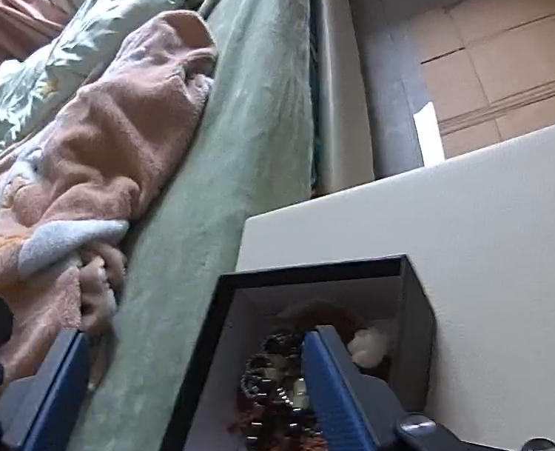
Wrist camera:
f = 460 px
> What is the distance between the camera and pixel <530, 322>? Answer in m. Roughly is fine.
0.19
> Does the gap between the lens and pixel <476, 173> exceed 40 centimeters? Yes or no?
no
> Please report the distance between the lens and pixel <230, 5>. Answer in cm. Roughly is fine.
70
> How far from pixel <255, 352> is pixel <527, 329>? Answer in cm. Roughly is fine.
14
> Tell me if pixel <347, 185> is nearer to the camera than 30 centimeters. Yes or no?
no
